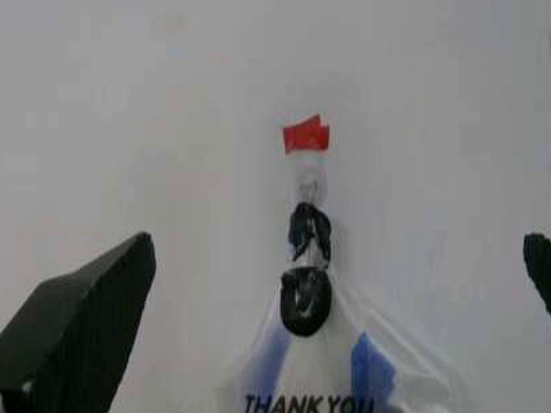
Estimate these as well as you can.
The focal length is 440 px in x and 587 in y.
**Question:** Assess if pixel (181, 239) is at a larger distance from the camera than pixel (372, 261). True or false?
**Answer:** True.

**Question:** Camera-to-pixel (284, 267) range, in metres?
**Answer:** About 0.535 m.

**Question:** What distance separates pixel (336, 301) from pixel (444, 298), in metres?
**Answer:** About 0.114 m.

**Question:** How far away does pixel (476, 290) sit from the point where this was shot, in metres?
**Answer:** About 0.426 m.

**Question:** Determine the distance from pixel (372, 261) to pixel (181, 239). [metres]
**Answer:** About 0.273 m.

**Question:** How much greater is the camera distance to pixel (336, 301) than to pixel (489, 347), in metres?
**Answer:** About 0.068 m.

